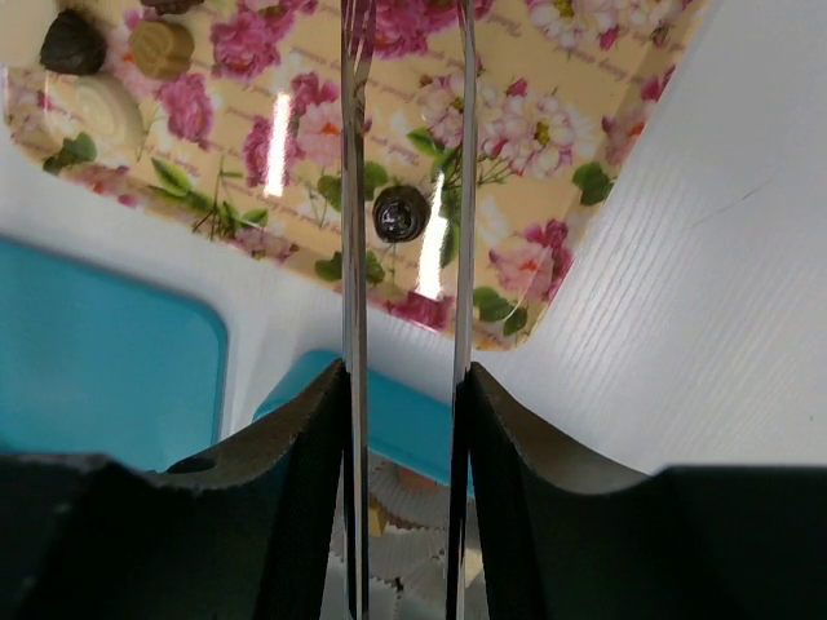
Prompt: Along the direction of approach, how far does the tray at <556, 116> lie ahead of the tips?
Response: about 0.129m

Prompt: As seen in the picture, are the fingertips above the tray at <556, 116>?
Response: no

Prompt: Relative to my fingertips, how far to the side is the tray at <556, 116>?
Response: 0.065m right

